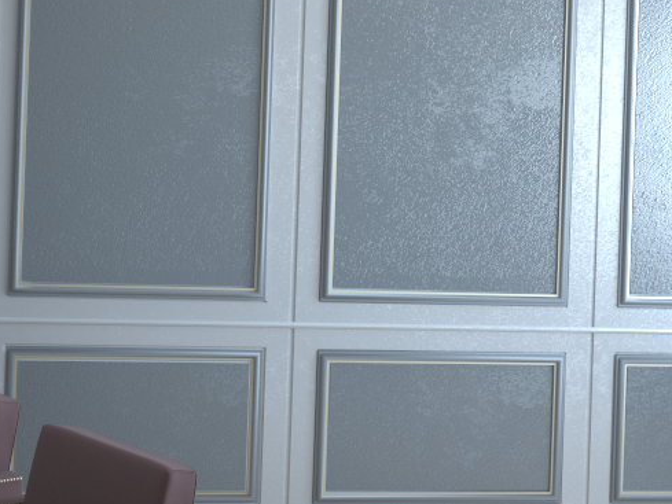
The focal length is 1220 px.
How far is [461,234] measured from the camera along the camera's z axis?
4104mm

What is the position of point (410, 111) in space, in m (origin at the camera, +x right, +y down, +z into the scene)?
(0.24, -0.46, 4.03)

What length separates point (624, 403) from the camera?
4278 mm

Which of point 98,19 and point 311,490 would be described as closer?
point 98,19

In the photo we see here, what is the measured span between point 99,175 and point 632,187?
180cm

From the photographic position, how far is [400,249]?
4.06 m

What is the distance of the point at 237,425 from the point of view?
3.97 meters

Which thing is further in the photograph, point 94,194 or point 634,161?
point 634,161

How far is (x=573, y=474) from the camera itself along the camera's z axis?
4255mm

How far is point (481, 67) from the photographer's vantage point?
4082 mm

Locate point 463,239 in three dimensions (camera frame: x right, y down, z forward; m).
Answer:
(0.42, -0.04, 4.11)

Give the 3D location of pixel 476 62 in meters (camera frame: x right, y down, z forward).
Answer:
(0.46, -0.63, 4.07)

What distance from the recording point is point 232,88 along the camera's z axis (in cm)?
389

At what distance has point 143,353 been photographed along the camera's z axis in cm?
387

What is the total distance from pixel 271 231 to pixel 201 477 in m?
0.82

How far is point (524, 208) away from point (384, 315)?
59 centimetres

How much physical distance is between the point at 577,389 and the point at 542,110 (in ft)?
3.10

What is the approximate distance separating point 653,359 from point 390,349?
0.91 m

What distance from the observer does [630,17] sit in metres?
4.19

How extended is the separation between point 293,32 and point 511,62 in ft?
2.45

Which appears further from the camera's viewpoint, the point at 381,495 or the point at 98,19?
the point at 381,495
